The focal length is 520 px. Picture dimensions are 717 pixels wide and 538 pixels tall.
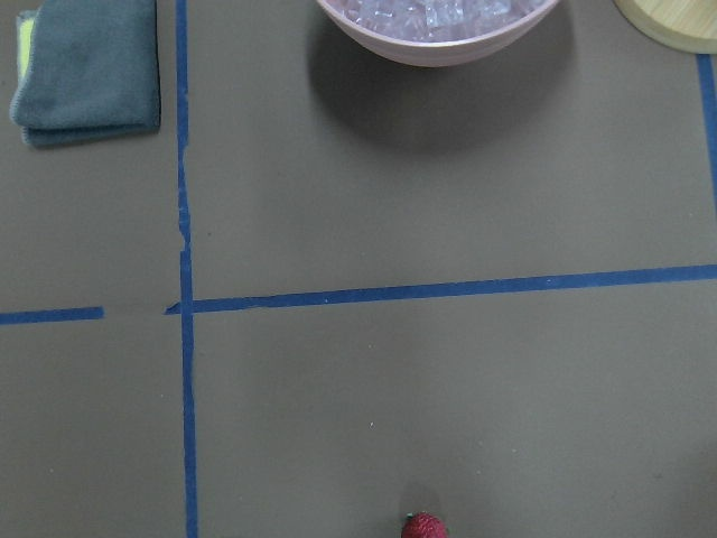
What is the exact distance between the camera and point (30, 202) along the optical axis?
44.0cm

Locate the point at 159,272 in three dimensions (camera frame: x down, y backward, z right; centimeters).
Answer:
(0.5, -41.9, -16.2)

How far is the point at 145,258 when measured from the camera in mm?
422

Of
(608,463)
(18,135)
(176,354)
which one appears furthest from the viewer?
(18,135)

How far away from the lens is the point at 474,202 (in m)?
0.39

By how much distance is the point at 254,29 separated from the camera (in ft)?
1.40

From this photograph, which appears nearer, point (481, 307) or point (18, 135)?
point (481, 307)

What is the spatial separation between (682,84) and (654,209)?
95mm

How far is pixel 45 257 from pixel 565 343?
0.42 meters

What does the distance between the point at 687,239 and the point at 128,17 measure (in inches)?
18.44

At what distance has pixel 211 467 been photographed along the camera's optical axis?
1.310ft

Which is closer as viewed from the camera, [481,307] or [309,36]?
[481,307]

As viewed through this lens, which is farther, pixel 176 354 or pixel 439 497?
pixel 176 354

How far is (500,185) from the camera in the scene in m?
0.39

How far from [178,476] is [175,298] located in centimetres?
13.8

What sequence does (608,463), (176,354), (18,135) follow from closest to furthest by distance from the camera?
(608,463) < (176,354) < (18,135)

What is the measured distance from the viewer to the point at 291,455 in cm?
39.2

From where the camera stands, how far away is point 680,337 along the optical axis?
0.36 metres

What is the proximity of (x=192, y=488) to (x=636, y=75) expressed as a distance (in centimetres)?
45.7

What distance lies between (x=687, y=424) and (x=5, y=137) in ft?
1.92

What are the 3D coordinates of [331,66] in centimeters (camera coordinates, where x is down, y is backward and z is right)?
(-16.0, -41.4, -2.3)

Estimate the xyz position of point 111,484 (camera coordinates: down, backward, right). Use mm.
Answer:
(172, -409, -196)

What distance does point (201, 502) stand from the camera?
398mm
